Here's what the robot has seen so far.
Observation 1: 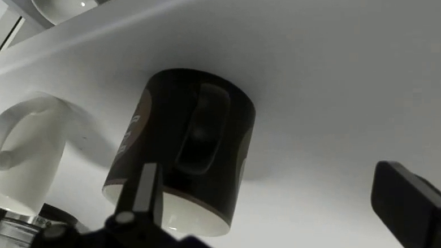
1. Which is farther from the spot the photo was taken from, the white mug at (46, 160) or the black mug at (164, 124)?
the white mug
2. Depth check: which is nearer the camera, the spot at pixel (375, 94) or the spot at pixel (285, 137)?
the spot at pixel (375, 94)
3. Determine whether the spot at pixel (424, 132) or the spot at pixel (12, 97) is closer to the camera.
the spot at pixel (424, 132)
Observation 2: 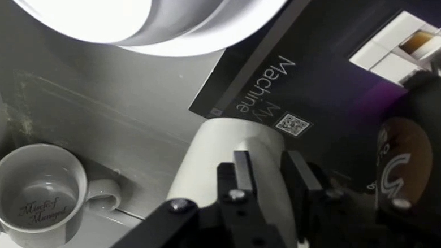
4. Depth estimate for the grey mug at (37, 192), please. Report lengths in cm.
43 centimeters
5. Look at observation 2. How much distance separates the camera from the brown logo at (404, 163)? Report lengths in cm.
18 centimeters
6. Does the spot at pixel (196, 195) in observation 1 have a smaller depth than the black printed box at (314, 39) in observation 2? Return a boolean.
false
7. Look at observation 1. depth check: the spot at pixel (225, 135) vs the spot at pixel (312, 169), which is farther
the spot at pixel (312, 169)
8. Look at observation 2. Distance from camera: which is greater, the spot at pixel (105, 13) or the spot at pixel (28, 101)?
the spot at pixel (28, 101)
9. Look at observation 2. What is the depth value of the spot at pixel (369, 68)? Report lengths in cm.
20 centimeters
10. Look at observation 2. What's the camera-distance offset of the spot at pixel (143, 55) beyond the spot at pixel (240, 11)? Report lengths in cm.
5 centimeters
